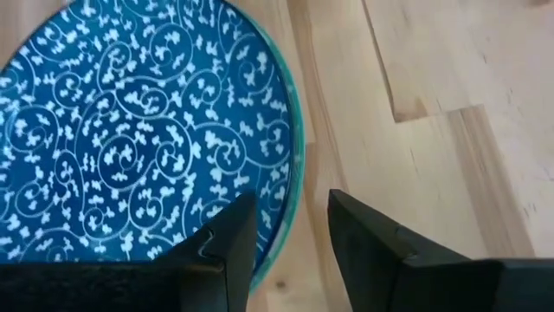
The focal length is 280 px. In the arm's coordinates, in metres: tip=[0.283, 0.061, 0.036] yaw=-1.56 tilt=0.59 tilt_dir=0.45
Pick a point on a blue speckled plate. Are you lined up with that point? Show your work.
Blue speckled plate: pixel (147, 99)
Where the gripper would land: (317, 202)
Offset right in the picture ≈ -0.098 m
Offset up in the picture ≈ 0.061 m
Picture right, in the arm's axes = (cos(yaw), sin(yaw)) = (cos(-1.56), sin(-1.56)) = (0.011, -1.000)
Picture up, in the arm's axes = (-sin(yaw), cos(yaw)) = (1.000, 0.011)
Move = offset right × picture right + offset up × picture up = -0.098 × (0.011, -1.000) + 0.061 × (1.000, 0.011) = (0.060, 0.099) m
Goal = tip + move = (0.283, 0.061) + (0.060, 0.099) = (0.343, 0.160) m
Distance to move = √(0.060² + 0.099²) = 0.116 m
Lined up (within 0.02 m)? 0.116 ≥ 0.02, so no
